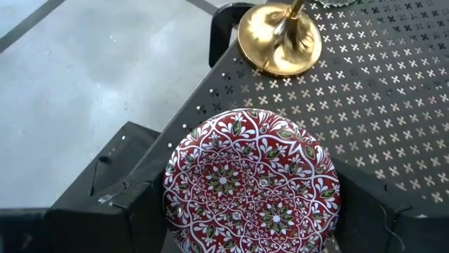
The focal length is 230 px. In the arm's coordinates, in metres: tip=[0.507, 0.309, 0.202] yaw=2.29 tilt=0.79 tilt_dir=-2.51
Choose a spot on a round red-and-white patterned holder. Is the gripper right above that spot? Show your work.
Round red-and-white patterned holder: pixel (252, 183)
Spot straight below the gripper: (247, 168)
Offset right in the picture ≈ -0.003 m
Offset up in the picture ≈ -0.012 m
Picture right, in the arm's axes = (cos(yaw), sin(yaw)) = (cos(2.29), sin(2.29)) = (-0.659, 0.752)
Picture up, in the arm's axes = (-sin(yaw), cos(yaw)) = (-0.752, -0.659)
Move = offset right × picture right + offset up × picture up = -0.003 × (-0.659, 0.752) + (-0.012) × (-0.752, -0.659) = (0.011, 0.006) m
New position = tip + move = (0.507, 0.309) + (0.011, 0.006) = (0.518, 0.315) m
Length of the move = √(0.011² + 0.006²) = 0.013 m
Lined up (within 0.02 m)? 0.013 < 0.02, so yes
